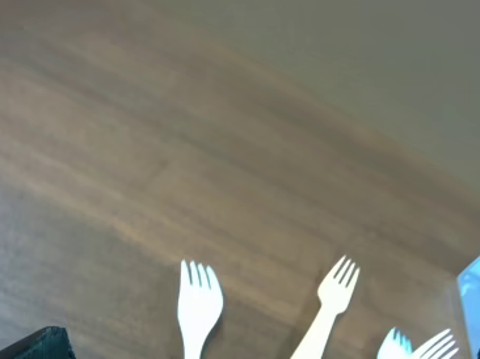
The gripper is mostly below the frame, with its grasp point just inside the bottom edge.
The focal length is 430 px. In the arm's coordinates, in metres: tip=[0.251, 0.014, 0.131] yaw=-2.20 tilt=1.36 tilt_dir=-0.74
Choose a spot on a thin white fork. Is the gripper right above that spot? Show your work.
Thin white fork: pixel (430, 355)
Spot straight below the gripper: below the picture
Error right in the picture ≈ 0.204 m
Error up in the picture ≈ 0.121 m
Picture right, in the arm's axes = (cos(yaw), sin(yaw)) = (cos(-2.20), sin(-2.20)) = (-0.589, -0.808)
Picture up, in the arm's axes = (-sin(yaw), cos(yaw)) = (0.808, -0.589)
Move = error right × picture right + error up × picture up = 0.204 × (-0.589, -0.808) + 0.121 × (0.808, -0.589) = (-0.022, -0.236) m
Target = tip + move = (0.251, 0.014) + (-0.022, -0.236) = (0.229, -0.222) m
Length of the move = √((-0.022)² + (-0.236)²) = 0.237 m
Lined up (within 0.02 m)? 0.237 ≥ 0.02, so no
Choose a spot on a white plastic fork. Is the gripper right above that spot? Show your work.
White plastic fork: pixel (396, 347)
Spot straight below the gripper: below the picture
Error right in the picture ≈ 0.171 m
Error up in the picture ≈ 0.119 m
Picture right, in the arm's axes = (cos(yaw), sin(yaw)) = (cos(-2.20), sin(-2.20)) = (-0.589, -0.808)
Picture up, in the arm's axes = (-sin(yaw), cos(yaw)) = (0.808, -0.589)
Move = error right × picture right + error up × picture up = 0.171 × (-0.589, -0.808) + 0.119 × (0.808, -0.589) = (-0.005, -0.208) m
Target = tip + move = (0.251, 0.014) + (-0.005, -0.208) = (0.246, -0.194) m
Length of the move = √((-0.005)² + (-0.208)²) = 0.208 m
Lined up (within 0.02 m)? 0.208 ≥ 0.02, so no
